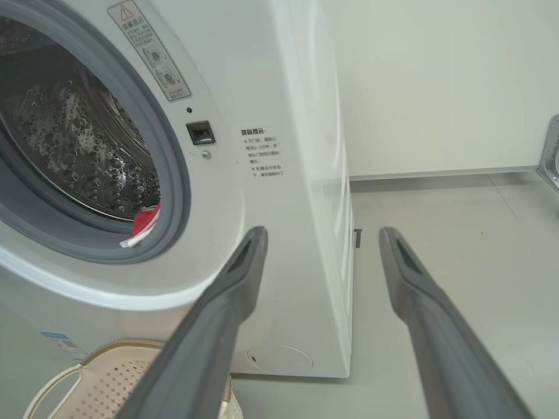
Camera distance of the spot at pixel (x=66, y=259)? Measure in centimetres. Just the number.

44.7

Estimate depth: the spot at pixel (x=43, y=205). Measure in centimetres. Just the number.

45.9

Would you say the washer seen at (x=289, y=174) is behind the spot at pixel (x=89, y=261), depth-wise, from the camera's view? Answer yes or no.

No.

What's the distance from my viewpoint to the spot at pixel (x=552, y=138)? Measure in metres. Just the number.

0.729

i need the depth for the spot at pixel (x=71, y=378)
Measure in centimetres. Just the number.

60.2

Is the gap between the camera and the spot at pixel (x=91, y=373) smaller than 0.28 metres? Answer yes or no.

No.

